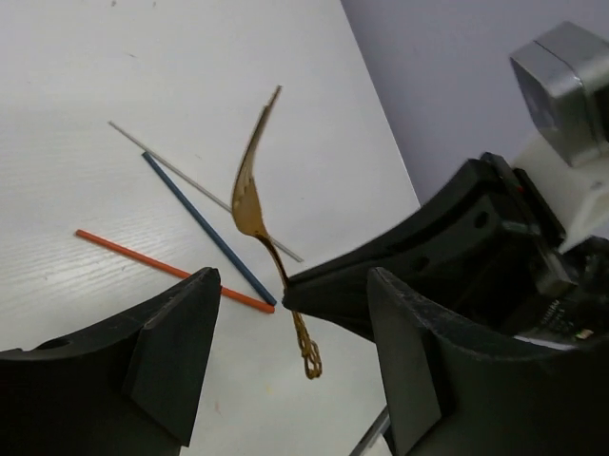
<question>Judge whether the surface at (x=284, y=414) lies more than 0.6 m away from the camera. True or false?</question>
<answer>false</answer>
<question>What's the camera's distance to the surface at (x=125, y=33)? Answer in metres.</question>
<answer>Close to 0.337 m.</answer>
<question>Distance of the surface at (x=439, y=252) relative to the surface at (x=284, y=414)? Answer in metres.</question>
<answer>~0.263 m</answer>
